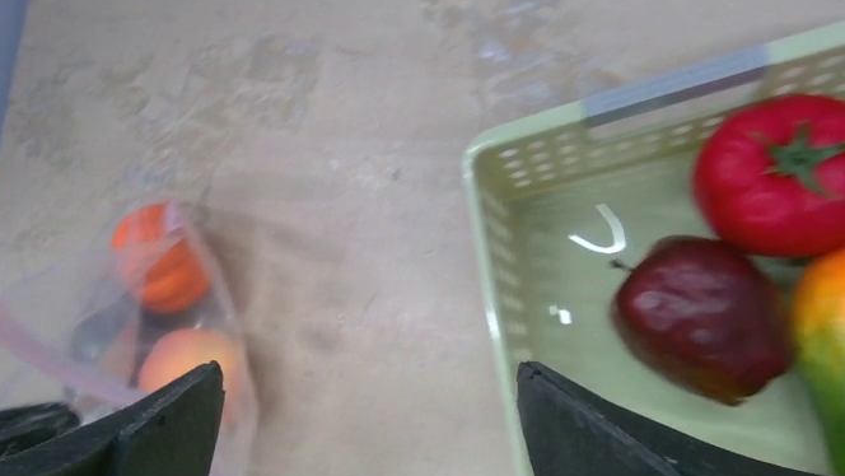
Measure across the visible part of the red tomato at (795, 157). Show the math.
True size: about 7.5 cm
Opposite edges: (795, 96), (795, 256)
Size in the image = 256 - 96 = 160 px
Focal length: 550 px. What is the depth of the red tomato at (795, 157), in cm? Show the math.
Distance from the camera = focal length * true size / size in the image = 550 * 7.5 / 160 = 25.8 cm
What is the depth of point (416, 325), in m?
0.383
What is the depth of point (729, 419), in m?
0.300
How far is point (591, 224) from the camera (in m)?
0.343
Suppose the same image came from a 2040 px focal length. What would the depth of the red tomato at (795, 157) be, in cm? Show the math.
Distance from the camera = focal length * true size / size in the image = 2040 * 7.5 / 160 = 95.6 cm
